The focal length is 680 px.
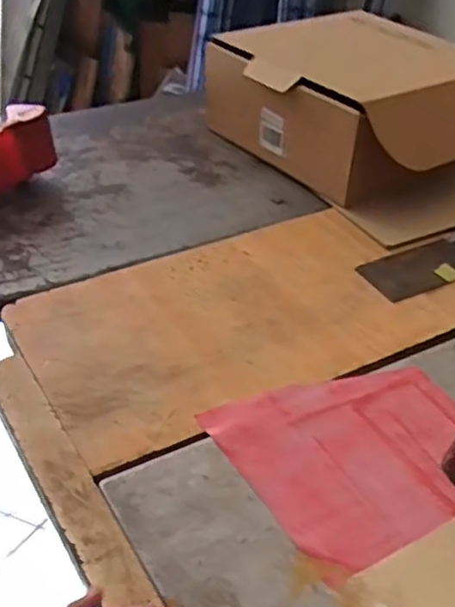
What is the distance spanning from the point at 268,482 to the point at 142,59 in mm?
2345

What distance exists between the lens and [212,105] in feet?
2.972

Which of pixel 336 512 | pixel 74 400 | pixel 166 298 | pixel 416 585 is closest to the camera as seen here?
pixel 416 585

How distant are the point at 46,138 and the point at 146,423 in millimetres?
413

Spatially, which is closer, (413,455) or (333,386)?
(413,455)

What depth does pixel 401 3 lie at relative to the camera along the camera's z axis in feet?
7.429

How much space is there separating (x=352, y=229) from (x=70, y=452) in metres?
0.410

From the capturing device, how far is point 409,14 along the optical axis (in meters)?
2.300

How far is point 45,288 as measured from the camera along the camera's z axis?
2.130ft

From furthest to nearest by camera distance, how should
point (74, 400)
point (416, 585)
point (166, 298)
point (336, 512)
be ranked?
point (166, 298) > point (74, 400) > point (336, 512) > point (416, 585)

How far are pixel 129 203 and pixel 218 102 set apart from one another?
7.73 inches

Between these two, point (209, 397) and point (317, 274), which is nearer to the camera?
point (209, 397)

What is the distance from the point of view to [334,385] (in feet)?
1.848

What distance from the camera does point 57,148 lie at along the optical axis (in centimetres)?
84.3

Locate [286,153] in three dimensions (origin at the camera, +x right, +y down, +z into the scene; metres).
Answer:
(0.069, -0.172, 0.841)

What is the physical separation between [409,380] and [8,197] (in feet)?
1.555

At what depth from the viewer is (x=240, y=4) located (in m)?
2.200

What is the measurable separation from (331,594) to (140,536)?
0.429 feet

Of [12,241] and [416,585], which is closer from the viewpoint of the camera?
[416,585]

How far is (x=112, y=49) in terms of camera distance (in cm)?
263.9

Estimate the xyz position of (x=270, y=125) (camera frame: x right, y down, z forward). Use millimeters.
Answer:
(50, -202, 839)

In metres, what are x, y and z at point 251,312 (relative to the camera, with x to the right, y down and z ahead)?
(0.022, 0.010, 0.636)

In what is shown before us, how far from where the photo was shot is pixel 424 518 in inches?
18.15
